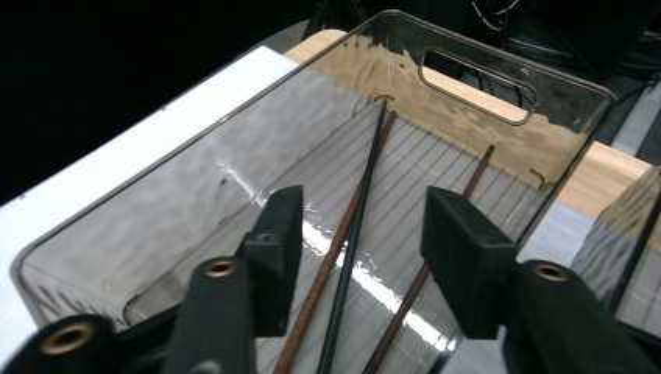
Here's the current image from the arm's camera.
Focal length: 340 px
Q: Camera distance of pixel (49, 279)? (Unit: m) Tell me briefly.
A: From where the picture was taken, pixel (49, 279) is about 0.150 m away.
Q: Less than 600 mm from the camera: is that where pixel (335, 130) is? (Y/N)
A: Y
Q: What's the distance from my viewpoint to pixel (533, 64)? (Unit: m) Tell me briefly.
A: Pixel (533, 64) sits 0.194 m from the camera.
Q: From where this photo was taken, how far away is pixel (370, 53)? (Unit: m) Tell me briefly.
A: Along the camera's viewing axis, pixel (370, 53) is 0.254 m out.
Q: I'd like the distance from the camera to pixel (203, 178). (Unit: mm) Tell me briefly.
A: Measured from the camera, pixel (203, 178) is 197 mm away.
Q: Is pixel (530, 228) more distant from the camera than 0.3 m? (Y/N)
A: N
